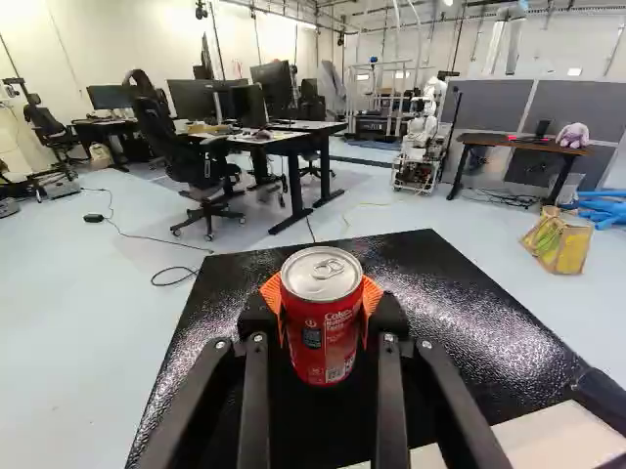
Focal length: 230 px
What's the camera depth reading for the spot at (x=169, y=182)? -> 3.38 meters
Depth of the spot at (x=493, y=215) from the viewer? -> 2.34 meters
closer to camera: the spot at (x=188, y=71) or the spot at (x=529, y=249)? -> the spot at (x=529, y=249)
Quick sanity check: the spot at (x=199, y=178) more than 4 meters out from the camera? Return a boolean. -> false
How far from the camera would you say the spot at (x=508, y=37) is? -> 2.50 meters
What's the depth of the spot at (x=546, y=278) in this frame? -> 1.53 meters
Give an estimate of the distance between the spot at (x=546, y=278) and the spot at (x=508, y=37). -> 2.76 meters
